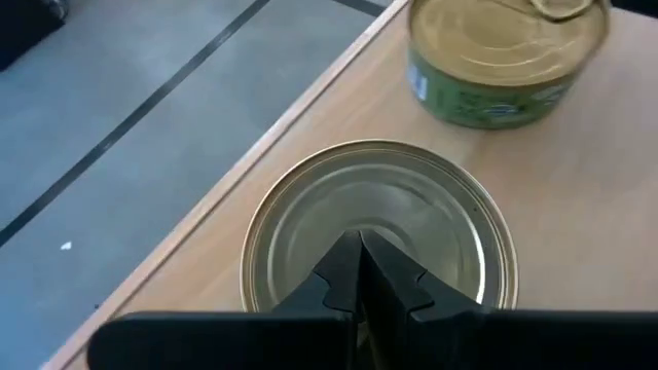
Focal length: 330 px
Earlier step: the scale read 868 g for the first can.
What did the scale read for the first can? 868 g
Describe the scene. A black gripper reaches over a round metal can on a light wooden surface. A green can with a gold pull-tab lid sits nearby at the top right. Beyond the table edge is a grey floor with dark lines.
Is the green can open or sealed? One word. Sealed
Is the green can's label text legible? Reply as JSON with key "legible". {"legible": false}
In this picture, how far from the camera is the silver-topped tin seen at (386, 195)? About 0.135 m.
